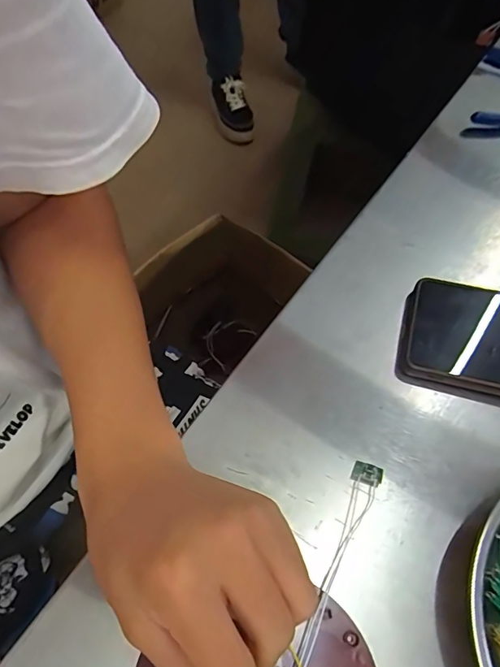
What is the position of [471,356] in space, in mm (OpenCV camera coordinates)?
(144, 18, 304)

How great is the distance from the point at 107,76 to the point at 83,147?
33 mm

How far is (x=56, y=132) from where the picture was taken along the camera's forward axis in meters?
0.230

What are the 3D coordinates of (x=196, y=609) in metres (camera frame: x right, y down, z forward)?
(-0.021, 0.106, 0.160)

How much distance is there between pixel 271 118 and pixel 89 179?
161.8 cm

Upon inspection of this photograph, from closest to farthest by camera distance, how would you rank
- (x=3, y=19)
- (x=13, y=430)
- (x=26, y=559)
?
(x=3, y=19), (x=13, y=430), (x=26, y=559)

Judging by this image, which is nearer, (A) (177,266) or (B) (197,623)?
(B) (197,623)

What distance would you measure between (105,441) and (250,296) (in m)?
0.810

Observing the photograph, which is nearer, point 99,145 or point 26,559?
point 99,145

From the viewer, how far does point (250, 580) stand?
180 mm

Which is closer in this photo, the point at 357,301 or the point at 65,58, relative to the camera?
the point at 65,58

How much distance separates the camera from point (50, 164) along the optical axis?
245 millimetres

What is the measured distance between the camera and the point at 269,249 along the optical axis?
0.887 metres

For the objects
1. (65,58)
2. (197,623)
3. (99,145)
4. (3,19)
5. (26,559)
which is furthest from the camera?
(26,559)

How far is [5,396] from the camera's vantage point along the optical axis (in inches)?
12.58

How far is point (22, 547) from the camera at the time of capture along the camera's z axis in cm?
41.2

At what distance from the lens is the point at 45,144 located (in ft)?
0.771

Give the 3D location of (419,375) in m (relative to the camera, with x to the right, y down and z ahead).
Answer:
(0.112, 0.031, 0.304)

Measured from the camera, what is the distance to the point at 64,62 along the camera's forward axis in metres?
0.211

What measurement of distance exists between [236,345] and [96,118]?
0.937 m

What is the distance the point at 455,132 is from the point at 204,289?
69.1cm

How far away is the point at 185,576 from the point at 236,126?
5.585 ft

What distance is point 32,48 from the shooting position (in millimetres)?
201
